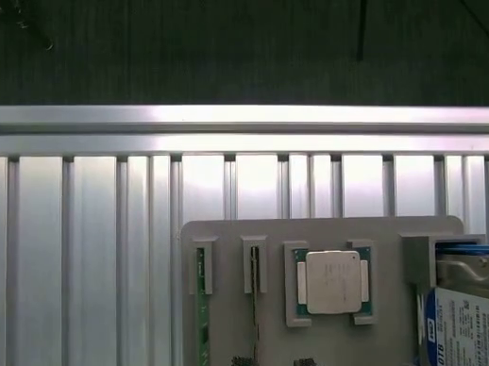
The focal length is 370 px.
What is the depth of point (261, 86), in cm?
112.4
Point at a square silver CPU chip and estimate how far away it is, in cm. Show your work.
Pixel: (331, 271)
Endpoints: (333, 251), (333, 313)
Apparent size = 313 - 251 = 62 px
True size: about 4.3 cm
Depth = focal length * true size / apparent size = 370 * 4.3 / 62 = 25.7 cm
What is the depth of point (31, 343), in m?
0.27
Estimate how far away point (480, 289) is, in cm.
19.4
